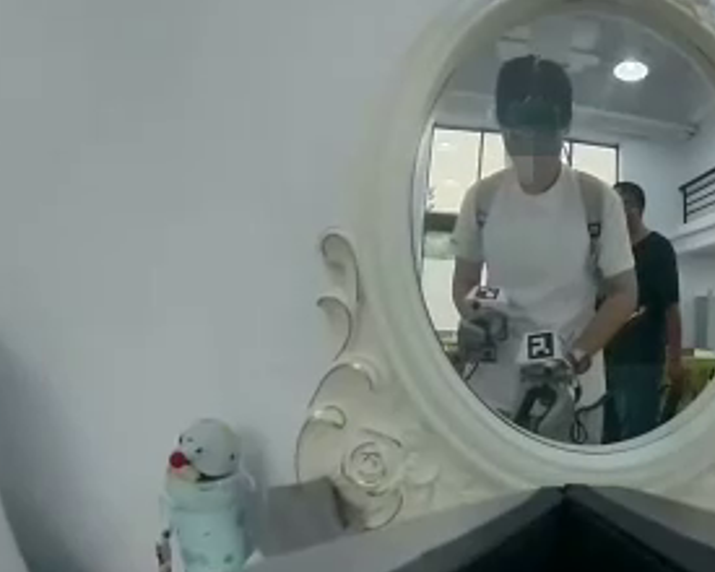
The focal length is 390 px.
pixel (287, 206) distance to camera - 44 centimetres
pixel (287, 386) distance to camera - 44 centimetres
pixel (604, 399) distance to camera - 37 centimetres
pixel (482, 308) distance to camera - 42 centimetres
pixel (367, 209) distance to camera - 41 centimetres
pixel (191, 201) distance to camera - 48 centimetres
